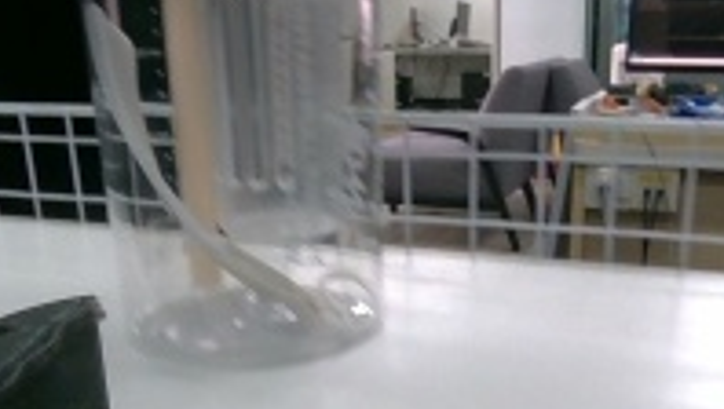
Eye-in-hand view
1. Report the depth value at the spot at pixel column 480, row 396. Use millimetres.
175
2. Does the spot at pixel column 298, row 275 lie beyond 340 mm of the camera? Write 1 for yes and 0 for no.
0
3. Depth reading at the spot at pixel column 312, row 118? Use millimetres.
186
4. Find the distance between the spot at pixel column 232, row 118 and the camera. Use millimetres.
183
5. For this image, determine the depth of the spot at pixel column 714, row 396. Use millimetres.
170
6. For this image, is the spot at pixel column 137, row 279 less than 400 mm away from the camera? Write 1 for yes and 0 for no.
1
7. In this picture, how far from the camera is the spot at pixel column 506, row 348? Use millimetres.
201
